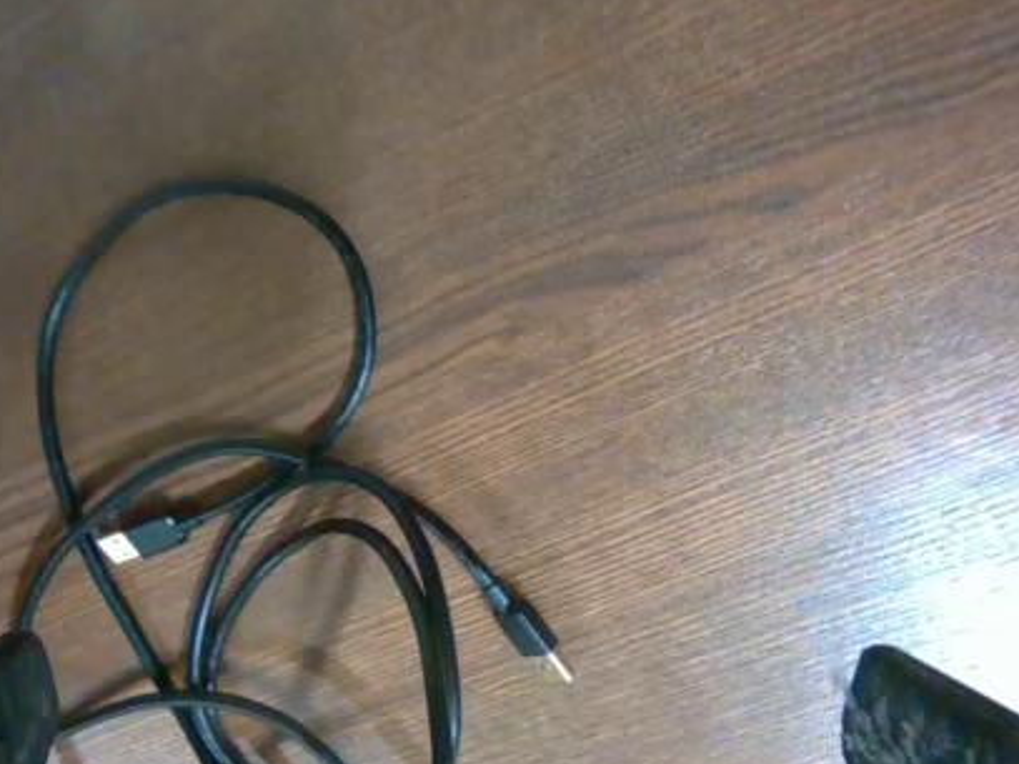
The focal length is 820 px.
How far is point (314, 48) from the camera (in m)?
0.28
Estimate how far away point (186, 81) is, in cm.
28.5
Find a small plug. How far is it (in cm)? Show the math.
Position in the image: (522, 622)
Endpoints: (493, 585), (567, 683)
Size in pixels = sqrt((567 - 493)**2 + (683 - 585)**2) = 123 px
Real size ~ 4.2 cm
Depth = focal length * real size / size in pixels = 820 * 4.2 / 123 = 28.0 cm
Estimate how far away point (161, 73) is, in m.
0.29
